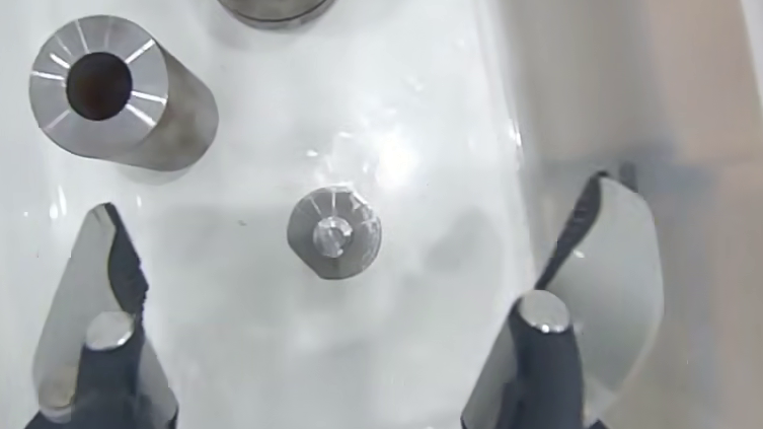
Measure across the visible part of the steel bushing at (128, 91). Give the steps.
Physical span ≈ 3.6 cm
Edge pixels: (72, 153), (166, 51)
Span in the image = sqrt((166 - 72)^2 + (153 - 51)^2) = 139 px
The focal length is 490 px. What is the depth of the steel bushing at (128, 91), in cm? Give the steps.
Depth = focal length * physical span / span in the image = 490 * 3.6 / 139 = 12.7 cm
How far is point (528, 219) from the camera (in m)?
0.171
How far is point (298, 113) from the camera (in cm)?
17.5
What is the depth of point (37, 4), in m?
0.177
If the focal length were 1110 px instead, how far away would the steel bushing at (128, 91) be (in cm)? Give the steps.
Depth = focal length * physical span / span in the image = 1110 * 3.6 / 139 = 28.7 cm
